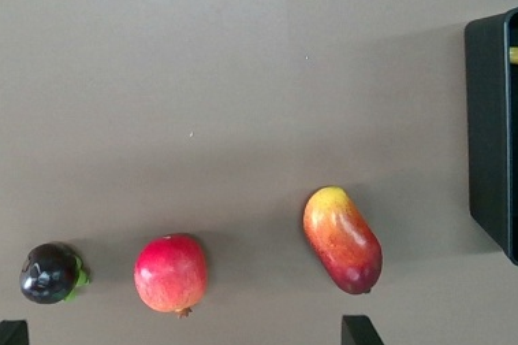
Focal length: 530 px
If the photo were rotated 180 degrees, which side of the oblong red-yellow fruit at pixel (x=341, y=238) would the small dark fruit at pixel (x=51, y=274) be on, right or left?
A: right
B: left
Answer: A: right
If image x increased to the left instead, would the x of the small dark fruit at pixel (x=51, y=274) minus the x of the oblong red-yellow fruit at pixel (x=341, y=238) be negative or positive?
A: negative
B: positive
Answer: B: positive
